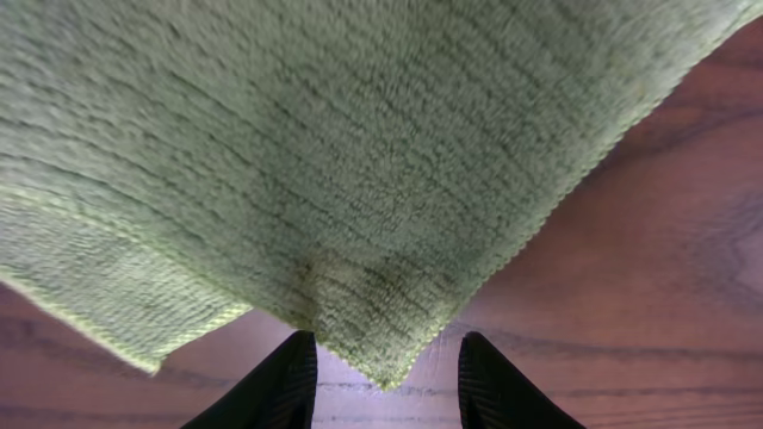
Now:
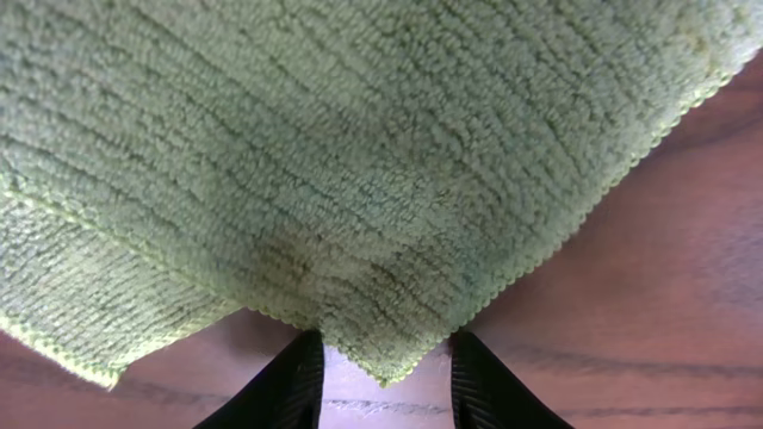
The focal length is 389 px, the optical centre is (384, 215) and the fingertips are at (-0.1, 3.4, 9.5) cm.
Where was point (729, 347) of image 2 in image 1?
[693, 333]
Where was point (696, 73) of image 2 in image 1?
[630, 98]
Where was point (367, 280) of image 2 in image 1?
[362, 283]
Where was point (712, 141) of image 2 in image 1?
[659, 150]
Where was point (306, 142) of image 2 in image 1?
[306, 168]
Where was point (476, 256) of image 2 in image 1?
[454, 257]
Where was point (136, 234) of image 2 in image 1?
[171, 246]
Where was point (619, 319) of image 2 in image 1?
[590, 309]
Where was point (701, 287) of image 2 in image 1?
[663, 280]
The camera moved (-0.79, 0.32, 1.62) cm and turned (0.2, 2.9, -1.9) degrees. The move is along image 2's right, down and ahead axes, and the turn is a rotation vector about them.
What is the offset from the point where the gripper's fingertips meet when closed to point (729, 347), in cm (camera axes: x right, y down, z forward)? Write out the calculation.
Same point in image 1: (693, 333)
Lens distortion: small
Corrected for the turn = (693, 333) rotated by (-0.2, -2.9, 1.9) degrees = (659, 340)
Parallax in x = 659 - 729 = -70 px
Pixels from centre = 659 - 384 = 275 px
Depth = (focal length · move right - pixels from centre · move ahead) / parallax = (389 · (-0.79) - 275 · 1.62) / (-70) = (-307.31 - 445.5) / (-70) = -752.81 / (-70) = 10.8 cm
Right of the camera = (x - centre x) · depth / focal length = (729 - 384) · 10.8 / 389 = 9.6 cm
Down from the camera = (y - centre y) · depth / focal length = (347 - 215) · 10.8 / 389 = 3.7 cm
Offset = (right, down, depth) - fingertips = (9.6, 3.7, 10.8) - (-0.1, 3.4, 9.5) = (9.7, 0.3, 1.3) cm
Between the fingers? no
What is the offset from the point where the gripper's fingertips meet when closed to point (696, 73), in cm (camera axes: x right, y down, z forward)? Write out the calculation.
Same point in image 1: (630, 98)
Lens distortion: small
Corrected for the turn = (630, 98) rotated by (-0.2, -2.9, 1.9) degrees = (607, 111)
Parallax in x = 607 - 696 = -89 px
Pixels from centre = 607 - 384 = 223 px
Depth = (focal length · move right - pixels from centre · move ahead) / parallax = (389 · (-0.79) - 223 · 1.62) / (-89) = (-307.31 - 361.26) / (-89) = -668.57 / (-89) = 7.5 cm
Right of the camera = (x - centre x) · depth / focal length = (696 - 384) · 7.5 / 389 = 6.0 cm
Down from the camera = (y - centre y) · depth / focal length = (73 - 215) · 7.5 / 389 = -2.7 cm
Offset = (right, down, depth) - fingertips = (6.0, -2.7, 7.5) - (-0.1, 3.4, 9.5) = (6.1, -6.1, -2.0) cm
Between the fingers? no
